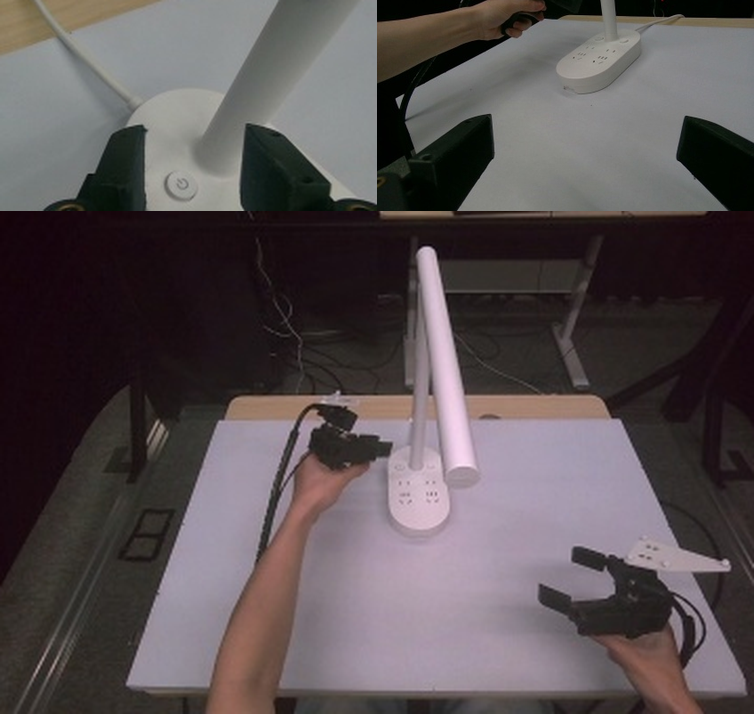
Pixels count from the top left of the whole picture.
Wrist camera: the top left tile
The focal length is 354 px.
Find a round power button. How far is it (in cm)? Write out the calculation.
Position in the image: (181, 185)
Edge pixels: (169, 174), (192, 197)
Size in pixels = √((192 − 169)² + (197 − 174)²) = 33 px
Real size ≈ 1.6 cm
Depth = focal length × real size ÷ size in pixels = 354 × 1.6 ÷ 33 = 17.2 cm
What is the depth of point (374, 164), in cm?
25.9
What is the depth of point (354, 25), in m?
0.372
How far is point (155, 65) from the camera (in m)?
0.267
